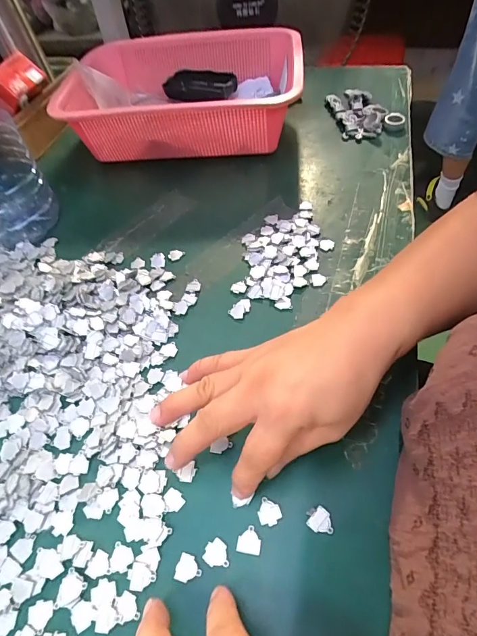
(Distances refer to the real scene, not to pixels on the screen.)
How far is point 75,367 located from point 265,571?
20.6 cm

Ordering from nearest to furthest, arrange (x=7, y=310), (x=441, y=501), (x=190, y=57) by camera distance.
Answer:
(x=441, y=501), (x=7, y=310), (x=190, y=57)

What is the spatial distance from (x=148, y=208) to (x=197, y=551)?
357 mm

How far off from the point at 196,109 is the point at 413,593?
17.32 inches

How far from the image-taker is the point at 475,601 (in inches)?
5.75

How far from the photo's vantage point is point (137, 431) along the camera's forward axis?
275 mm

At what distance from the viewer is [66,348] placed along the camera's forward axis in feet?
1.046

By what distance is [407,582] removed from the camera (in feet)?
0.612

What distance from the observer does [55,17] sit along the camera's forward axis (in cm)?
139.8

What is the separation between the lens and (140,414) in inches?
11.20

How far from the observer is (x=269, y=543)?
23.2 cm

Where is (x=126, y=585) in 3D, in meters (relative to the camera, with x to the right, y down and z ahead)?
(-0.067, 0.160, 0.226)

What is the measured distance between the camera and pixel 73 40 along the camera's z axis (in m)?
1.465

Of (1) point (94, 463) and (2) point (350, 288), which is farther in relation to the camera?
(2) point (350, 288)

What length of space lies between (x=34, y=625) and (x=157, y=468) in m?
0.106

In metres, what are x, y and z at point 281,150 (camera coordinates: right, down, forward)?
(0.056, -0.221, 0.498)

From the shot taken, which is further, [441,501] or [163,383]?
[163,383]

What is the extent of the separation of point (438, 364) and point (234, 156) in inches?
14.64

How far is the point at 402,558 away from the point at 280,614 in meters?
0.076

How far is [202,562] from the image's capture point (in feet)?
0.755

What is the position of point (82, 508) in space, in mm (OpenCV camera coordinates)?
(-105, 128, 255)

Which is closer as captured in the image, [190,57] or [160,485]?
[160,485]

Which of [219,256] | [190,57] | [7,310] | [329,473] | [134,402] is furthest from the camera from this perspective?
[190,57]
